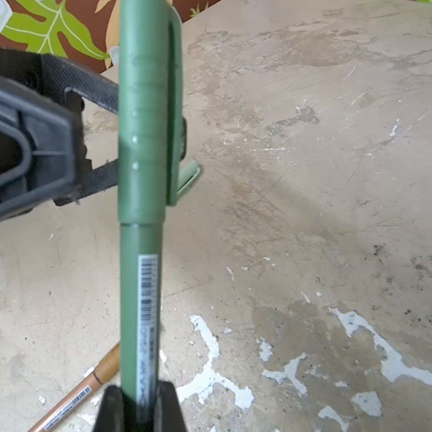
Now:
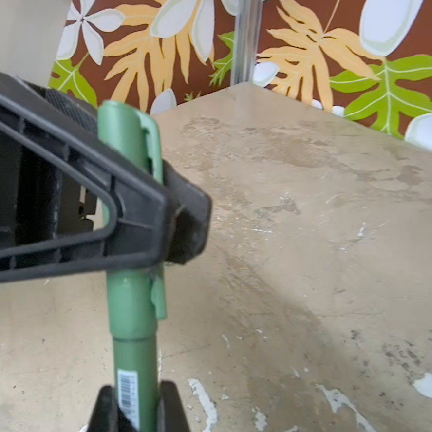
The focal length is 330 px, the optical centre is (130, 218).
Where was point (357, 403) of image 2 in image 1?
[377, 324]
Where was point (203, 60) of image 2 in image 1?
out of view
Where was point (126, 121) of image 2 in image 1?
moved
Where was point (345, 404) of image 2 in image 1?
[361, 327]
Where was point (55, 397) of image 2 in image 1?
[62, 344]
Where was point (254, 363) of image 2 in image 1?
[260, 293]
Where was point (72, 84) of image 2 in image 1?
[61, 24]
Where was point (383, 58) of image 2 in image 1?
out of view
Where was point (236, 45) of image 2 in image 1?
out of view
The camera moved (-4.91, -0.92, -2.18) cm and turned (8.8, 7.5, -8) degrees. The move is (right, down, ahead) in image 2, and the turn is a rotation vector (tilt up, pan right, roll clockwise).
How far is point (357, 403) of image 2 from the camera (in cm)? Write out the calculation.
Same point in image 1: (377, 324)
Lens distortion: small, but non-square pixels can throw off triangulation
Estimated depth ≈ 25.4 cm
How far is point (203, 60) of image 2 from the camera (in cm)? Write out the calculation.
Same point in image 1: out of view, so can't triangulate
Estimated depth ≈ 73.3 cm
